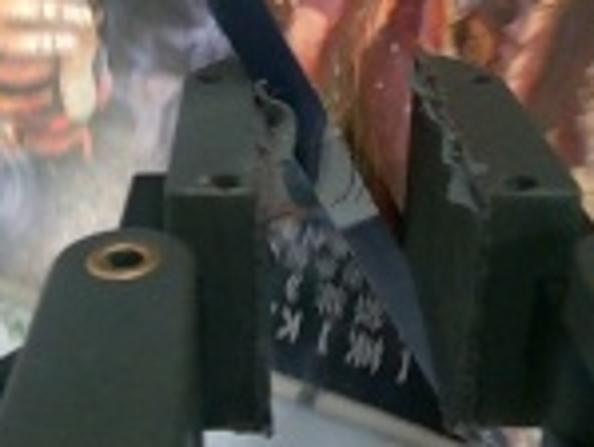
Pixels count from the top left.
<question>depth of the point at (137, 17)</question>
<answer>About 21.7 centimeters.</answer>
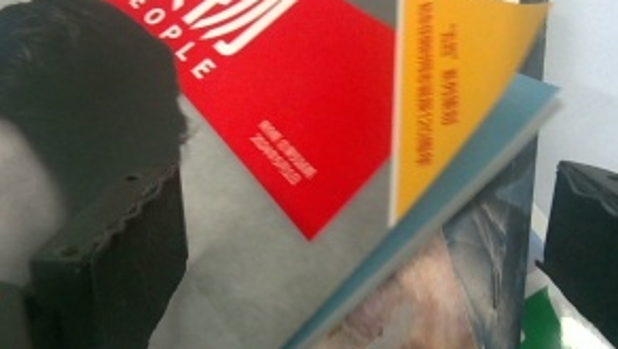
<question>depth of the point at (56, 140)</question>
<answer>About 13.5 centimeters.</answer>
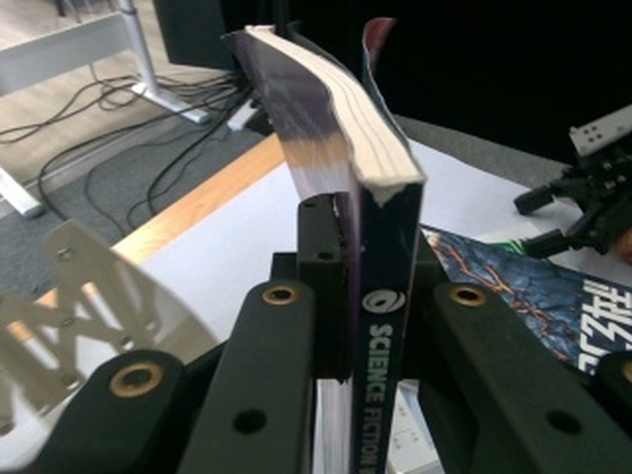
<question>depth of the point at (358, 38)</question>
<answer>About 151.1 centimeters.</answer>
